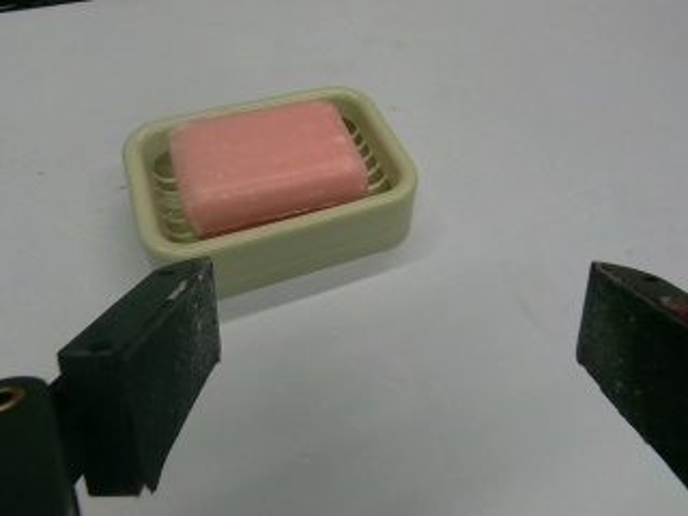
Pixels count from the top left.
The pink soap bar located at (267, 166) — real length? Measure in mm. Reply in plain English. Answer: The estimate for the length of the pink soap bar located at (267, 166) is 73 mm.
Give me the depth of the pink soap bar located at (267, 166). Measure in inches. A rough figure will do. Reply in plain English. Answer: Looking through the camera, the pink soap bar located at (267, 166) is about 7 in away.
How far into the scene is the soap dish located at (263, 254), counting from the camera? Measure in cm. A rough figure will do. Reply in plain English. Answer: The z-distance from the camera to the soap dish located at (263, 254) is 19 cm.
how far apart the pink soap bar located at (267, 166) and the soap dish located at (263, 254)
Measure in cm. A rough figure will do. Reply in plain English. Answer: A string stretched from the pink soap bar located at (267, 166) to the soap dish located at (263, 254) would measure 4 cm.
